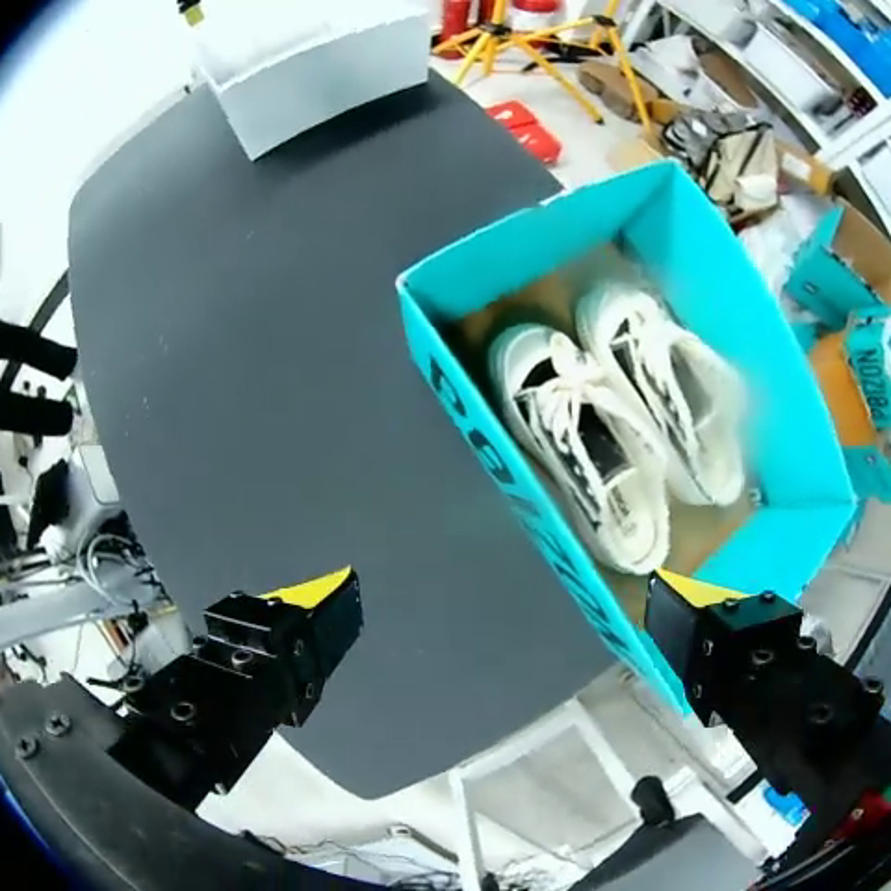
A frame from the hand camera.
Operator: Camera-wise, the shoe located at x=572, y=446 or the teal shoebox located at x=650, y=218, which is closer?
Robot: The shoe.
